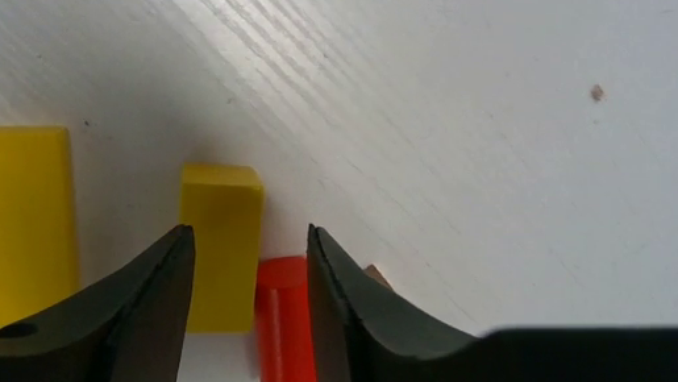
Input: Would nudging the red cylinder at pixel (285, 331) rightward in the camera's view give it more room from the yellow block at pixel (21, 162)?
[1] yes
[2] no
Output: [1]
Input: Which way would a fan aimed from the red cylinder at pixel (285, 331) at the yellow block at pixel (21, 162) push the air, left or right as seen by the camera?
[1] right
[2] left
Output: [2]
